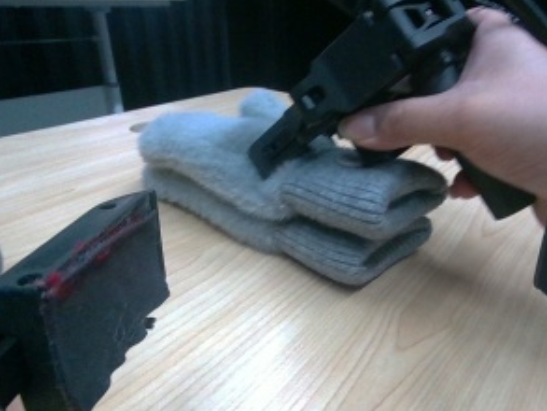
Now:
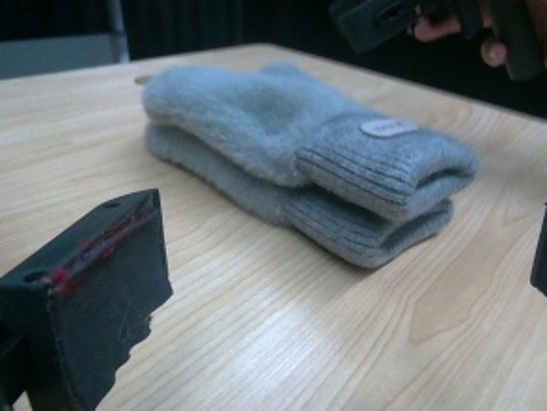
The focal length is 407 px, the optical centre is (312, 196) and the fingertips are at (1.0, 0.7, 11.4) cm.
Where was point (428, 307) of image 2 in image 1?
[412, 317]
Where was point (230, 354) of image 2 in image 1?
[230, 370]
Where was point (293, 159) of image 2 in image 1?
[278, 193]
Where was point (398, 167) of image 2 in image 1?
[370, 190]
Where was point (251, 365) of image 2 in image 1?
[250, 378]
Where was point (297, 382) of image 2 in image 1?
[294, 390]
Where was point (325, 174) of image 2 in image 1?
[307, 204]
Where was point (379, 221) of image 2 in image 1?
[361, 241]
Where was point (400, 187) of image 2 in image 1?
[373, 208]
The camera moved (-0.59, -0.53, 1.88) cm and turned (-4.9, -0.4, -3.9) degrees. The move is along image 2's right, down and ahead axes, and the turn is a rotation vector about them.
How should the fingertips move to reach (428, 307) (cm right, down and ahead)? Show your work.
Match in image 1: (412, 317)
Lens distortion: small
Corrected for the turn = (412, 317) rotated by (4.9, 0.4, 3.9) degrees = (406, 287)
Disparity in x = 406 - 428 = -22 px
Pixels from centre = 406 - 312 = 94 px
Depth = (focal length * move right - pixels from centre * move ahead) / disparity = (407 * (-0.59) - 94 * 1.88) / (-22) = (-240.13 - 176.72) / (-22) = -416.85 / (-22) = 18.9 cm
Right of the camera = (x - centre x) * depth / focal length = (428 - 312) * 18.9 / 407 = 5.4 cm
Down from the camera = (y - centre y) * depth / focal length = (307 - 196) * 18.9 / 407 = 5.2 cm
Offset = (right, down, depth) - fingertips = (5.4, 5.2, 18.9) - (1.0, 0.7, 11.4) = (4.4, 4.5, 7.5) cm
Between the fingers? no
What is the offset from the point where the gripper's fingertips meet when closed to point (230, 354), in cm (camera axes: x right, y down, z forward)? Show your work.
Match in image 1: (230, 370)
Lens distortion: small
Corrected for the turn = (230, 370) rotated by (4.9, 0.4, 3.9) degrees = (225, 324)
Disparity in y = 324 - 354 = -30 px
Pixels from centre = 324 - 196 = 128 px
Depth = (focal length * move down - pixels from centre * move ahead) / disparity = (407 * (-0.53) - 128 * 1.88) / (-30) = (-215.71 - 240.64) / (-30) = -456.35 / (-30) = 15.2 cm
Right of the camera = (x - centre x) * depth / focal length = (230 - 312) * 15.2 / 407 = -3.1 cm
Down from the camera = (y - centre y) * depth / focal length = (354 - 196) * 15.2 / 407 = 5.9 cm
Offset = (right, down, depth) - fingertips = (-3.1, 5.9, 15.2) - (1.0, 0.7, 11.4) = (-4.1, 5.2, 3.8) cm
Between the fingers? no
